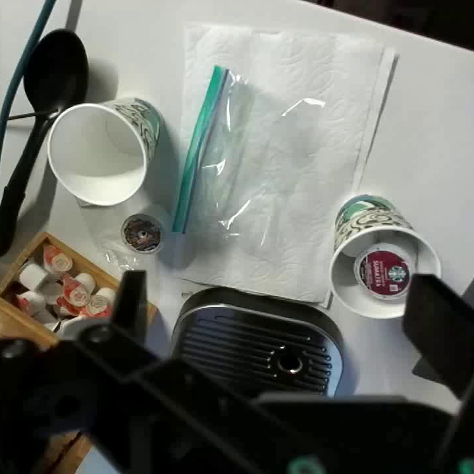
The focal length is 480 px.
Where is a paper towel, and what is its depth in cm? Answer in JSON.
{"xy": [316, 74], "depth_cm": 45.2}
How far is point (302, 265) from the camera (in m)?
0.548
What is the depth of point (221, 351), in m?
0.581
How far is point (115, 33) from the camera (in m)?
0.475
